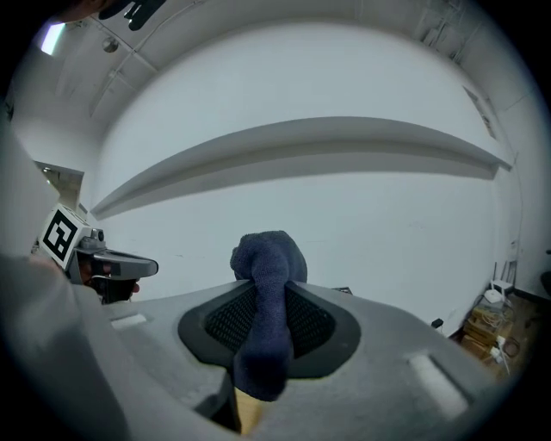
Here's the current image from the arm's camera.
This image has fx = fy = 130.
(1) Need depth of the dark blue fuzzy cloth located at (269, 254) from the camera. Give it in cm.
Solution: 9.9 cm.
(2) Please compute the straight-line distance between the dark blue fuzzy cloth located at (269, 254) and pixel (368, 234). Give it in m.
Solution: 0.552 m.
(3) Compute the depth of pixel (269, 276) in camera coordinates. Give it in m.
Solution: 0.095 m.
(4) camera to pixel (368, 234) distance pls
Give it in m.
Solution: 0.472 m.
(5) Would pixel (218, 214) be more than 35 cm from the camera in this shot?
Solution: Yes.
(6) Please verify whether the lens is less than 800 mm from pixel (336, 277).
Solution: Yes.
